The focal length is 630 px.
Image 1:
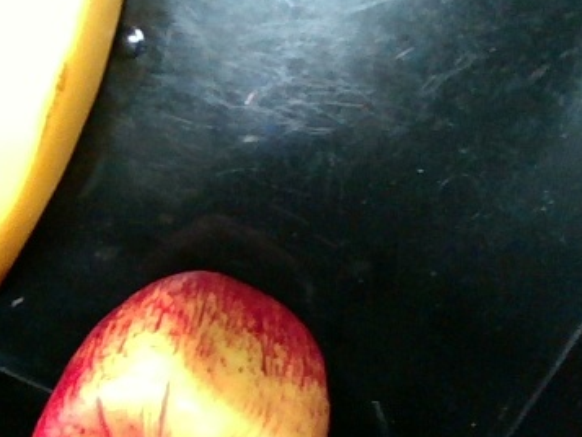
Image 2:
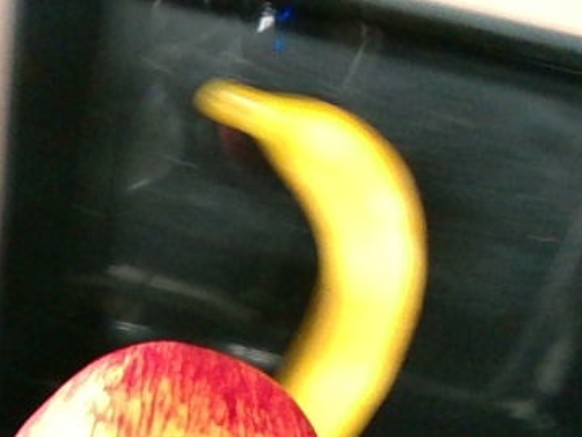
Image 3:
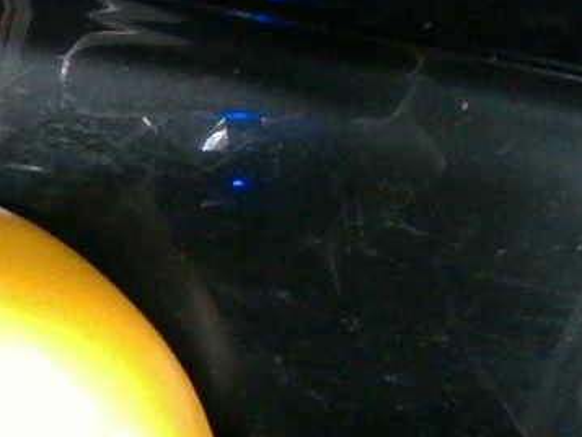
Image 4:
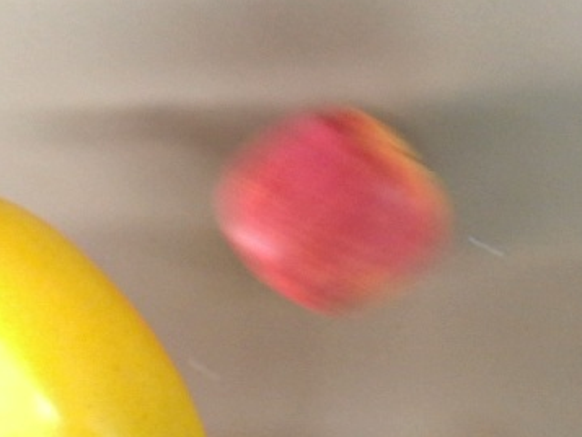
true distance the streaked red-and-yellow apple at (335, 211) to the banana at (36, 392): 14.1 cm
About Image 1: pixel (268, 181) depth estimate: 17.8 cm
